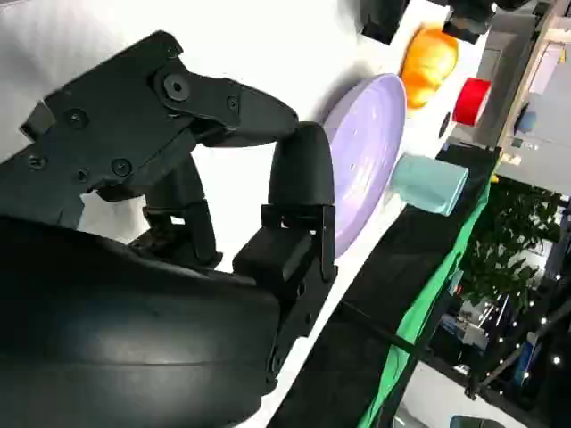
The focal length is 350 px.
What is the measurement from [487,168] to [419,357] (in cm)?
60.8

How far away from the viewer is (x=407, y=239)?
3.386 ft

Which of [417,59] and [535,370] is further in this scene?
[535,370]

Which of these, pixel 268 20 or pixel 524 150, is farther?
pixel 524 150

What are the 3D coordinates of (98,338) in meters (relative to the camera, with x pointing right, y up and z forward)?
(-0.028, -0.018, 0.052)

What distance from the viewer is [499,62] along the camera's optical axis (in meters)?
1.699

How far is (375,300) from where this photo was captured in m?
0.944

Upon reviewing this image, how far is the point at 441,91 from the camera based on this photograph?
590mm

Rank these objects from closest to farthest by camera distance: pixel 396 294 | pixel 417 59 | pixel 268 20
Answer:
1. pixel 268 20
2. pixel 417 59
3. pixel 396 294

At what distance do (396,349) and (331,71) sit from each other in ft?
2.599

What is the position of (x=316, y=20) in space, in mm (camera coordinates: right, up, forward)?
(20, 132, 231)

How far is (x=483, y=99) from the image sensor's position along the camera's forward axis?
709 mm

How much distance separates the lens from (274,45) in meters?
0.208

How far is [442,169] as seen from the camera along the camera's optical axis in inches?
20.30

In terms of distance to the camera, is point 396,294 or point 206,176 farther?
point 396,294

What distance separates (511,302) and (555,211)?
4.630 feet

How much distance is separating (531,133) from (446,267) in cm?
165.3

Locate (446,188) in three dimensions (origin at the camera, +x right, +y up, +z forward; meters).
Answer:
(0.231, 0.041, 0.501)

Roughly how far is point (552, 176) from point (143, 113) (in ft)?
9.428

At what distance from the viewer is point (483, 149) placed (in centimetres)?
110.2

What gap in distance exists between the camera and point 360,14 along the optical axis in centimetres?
27.5

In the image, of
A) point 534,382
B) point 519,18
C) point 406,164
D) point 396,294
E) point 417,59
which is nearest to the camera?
point 417,59

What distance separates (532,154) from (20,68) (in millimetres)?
2726
